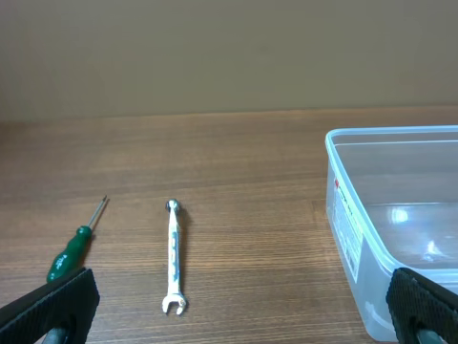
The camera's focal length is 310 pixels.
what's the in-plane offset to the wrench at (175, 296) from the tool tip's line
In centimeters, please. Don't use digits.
Left six centimetres and down fourteen centimetres
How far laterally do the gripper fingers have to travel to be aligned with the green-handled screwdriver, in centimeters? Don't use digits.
Left seventeen centimetres
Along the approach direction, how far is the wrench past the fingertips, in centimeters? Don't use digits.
Twelve centimetres
